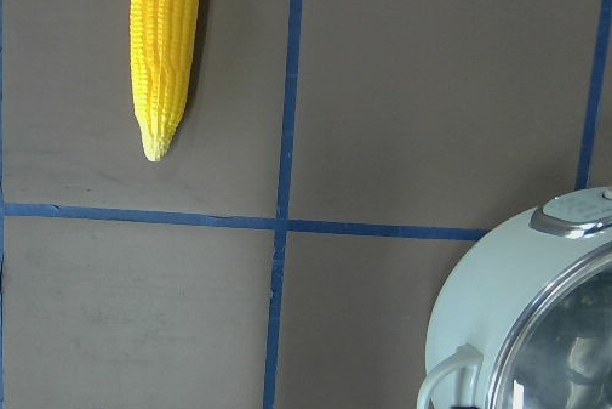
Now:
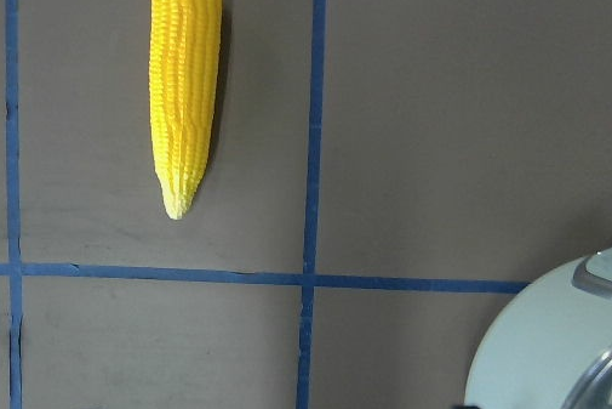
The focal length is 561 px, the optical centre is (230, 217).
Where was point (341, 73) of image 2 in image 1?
[317, 22]
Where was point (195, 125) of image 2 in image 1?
[174, 68]
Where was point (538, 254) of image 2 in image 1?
[501, 203]
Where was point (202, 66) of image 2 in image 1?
[182, 9]
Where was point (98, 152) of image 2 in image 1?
[80, 95]
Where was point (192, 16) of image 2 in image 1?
out of view
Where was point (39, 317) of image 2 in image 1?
[20, 256]
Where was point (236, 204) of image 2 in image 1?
[214, 149]
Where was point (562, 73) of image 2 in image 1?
[531, 28]
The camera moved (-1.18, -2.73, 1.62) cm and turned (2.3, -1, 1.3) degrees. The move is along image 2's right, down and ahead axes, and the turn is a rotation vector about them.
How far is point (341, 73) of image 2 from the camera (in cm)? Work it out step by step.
Same point in image 1: (317, 22)
Lens distortion: small
Without the rotation = (317, 22) rotated by (-2.3, 1, -1.3) degrees = (322, 44)
Shift in y = 44 - 73 = -29 px
Pixels from centre = 44 - 217 = -173 px
Depth = (focal length · move down - pixels from centre · move ahead) / shift = (561 · (-2.73) - (-173) · 1.62) / (-29) = (-1531.53 - (-280.26)) / (-29) = -1251.27 / (-29) = 43.1 cm
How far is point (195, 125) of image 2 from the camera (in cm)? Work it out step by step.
Same point in image 1: (174, 68)
Lens distortion: small
Without the rotation = (174, 68) rotated by (-2.3, 1, -1.3) degrees = (181, 93)
Shift in y = 93 - 125 = -32 px
Pixels from centre = 93 - 217 = -124 px
Depth = (focal length · move down - pixels from centre · move ahead) / shift = (561 · (-2.73) - (-124) · 1.62) / (-32) = (-1531.53 - (-200.88)) / (-32) = -1330.65 / (-32) = 41.6 cm
